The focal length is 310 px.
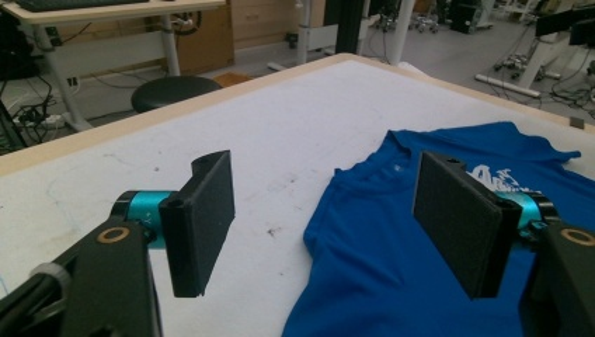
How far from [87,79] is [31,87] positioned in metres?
0.347

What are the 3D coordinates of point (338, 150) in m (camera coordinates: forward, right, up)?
(0.388, 0.052, 0.022)

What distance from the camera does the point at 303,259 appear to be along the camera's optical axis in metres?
0.253

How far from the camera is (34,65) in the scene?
202.6 cm

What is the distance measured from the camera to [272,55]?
2786 mm

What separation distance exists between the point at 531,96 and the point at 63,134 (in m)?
3.249

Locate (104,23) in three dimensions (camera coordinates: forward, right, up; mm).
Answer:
(1894, -1212, 912)

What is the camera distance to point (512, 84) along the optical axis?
2576mm

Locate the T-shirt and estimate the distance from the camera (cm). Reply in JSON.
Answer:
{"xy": [392, 246], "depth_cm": 26.5}

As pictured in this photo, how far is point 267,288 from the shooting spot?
0.230 m

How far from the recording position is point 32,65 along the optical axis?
2.021m

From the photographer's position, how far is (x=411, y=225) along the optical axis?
0.943 feet

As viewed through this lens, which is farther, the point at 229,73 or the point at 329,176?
the point at 229,73

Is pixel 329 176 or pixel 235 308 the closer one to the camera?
pixel 235 308

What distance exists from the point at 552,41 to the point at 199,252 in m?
3.124

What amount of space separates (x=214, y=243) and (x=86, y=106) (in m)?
2.166

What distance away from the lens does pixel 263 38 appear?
9.454 ft

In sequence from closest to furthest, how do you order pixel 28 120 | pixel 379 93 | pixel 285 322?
pixel 285 322 → pixel 379 93 → pixel 28 120
